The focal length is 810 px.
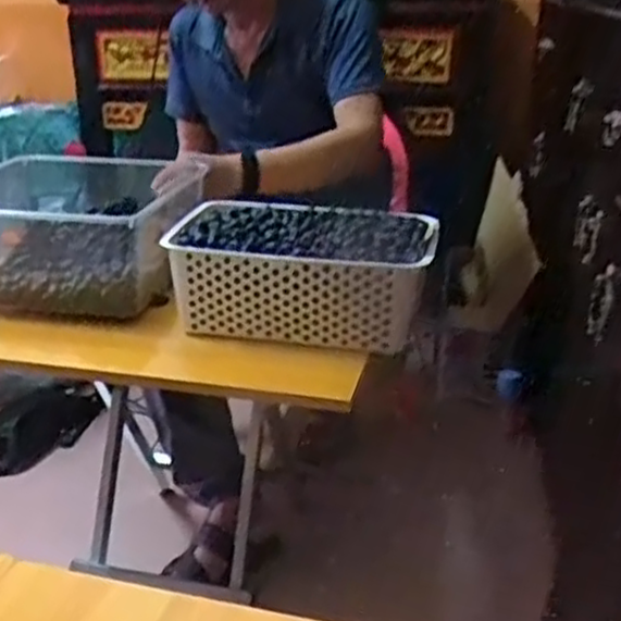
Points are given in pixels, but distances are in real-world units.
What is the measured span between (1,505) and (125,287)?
887 mm

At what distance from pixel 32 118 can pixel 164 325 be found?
1078 mm

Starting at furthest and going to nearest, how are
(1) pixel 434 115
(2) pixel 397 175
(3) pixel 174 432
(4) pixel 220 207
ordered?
(1) pixel 434 115, (2) pixel 397 175, (3) pixel 174 432, (4) pixel 220 207

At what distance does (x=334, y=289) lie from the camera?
90.1 centimetres

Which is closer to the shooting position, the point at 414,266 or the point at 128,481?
the point at 414,266

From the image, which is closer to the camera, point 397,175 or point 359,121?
point 359,121

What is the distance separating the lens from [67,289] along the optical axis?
1.004 meters

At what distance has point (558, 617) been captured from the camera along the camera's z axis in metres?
1.146

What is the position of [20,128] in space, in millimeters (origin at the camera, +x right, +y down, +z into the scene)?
(-664, -414, 1866)

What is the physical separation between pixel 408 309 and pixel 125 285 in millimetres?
346

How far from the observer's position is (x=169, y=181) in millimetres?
1228

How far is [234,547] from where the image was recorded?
1268 millimetres

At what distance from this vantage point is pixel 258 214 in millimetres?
1034

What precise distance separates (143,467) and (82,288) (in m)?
0.523

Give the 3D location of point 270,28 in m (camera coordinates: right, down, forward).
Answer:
(-0.071, -0.485, 1.445)

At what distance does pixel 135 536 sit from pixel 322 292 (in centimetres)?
75.8

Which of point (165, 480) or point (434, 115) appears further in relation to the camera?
point (434, 115)

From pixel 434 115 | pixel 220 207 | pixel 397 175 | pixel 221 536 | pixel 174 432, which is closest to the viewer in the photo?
pixel 220 207

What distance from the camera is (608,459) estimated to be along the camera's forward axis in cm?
105.2

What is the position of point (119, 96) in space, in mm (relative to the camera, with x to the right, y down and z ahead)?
(-453, -505, 1946)

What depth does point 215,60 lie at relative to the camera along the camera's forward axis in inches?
63.38

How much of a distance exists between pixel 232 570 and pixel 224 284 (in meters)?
0.552

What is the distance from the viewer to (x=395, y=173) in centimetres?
158.0
